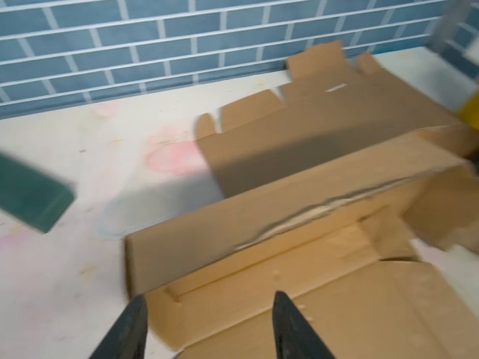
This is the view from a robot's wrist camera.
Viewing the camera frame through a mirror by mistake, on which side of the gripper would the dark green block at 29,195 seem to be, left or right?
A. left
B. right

B

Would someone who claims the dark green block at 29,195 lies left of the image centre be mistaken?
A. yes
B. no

B

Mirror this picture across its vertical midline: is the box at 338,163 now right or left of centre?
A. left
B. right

A

